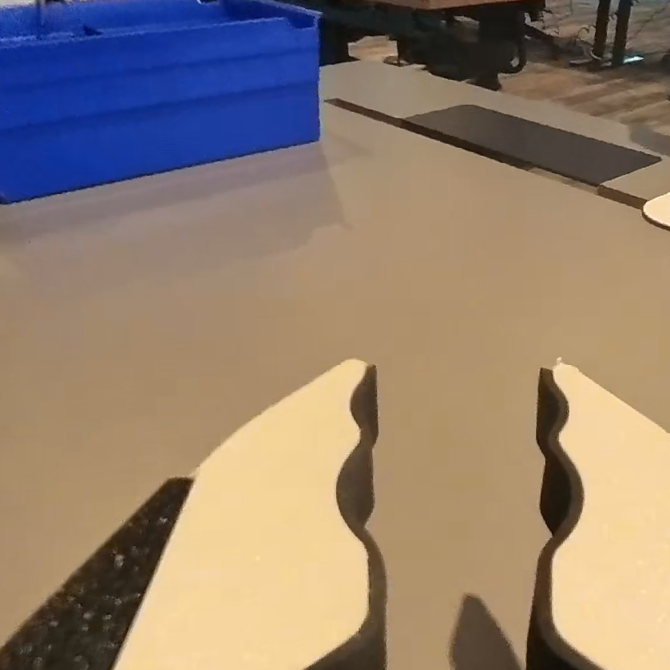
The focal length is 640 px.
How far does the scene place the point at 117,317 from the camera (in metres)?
0.382

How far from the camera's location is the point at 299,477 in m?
0.092

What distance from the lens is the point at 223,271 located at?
421mm

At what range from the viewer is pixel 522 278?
1.238 ft

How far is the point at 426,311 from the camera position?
355 mm

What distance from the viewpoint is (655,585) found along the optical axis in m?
0.066

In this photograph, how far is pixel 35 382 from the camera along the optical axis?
1.103 ft

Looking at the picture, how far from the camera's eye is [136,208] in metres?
0.522

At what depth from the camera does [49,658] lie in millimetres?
70
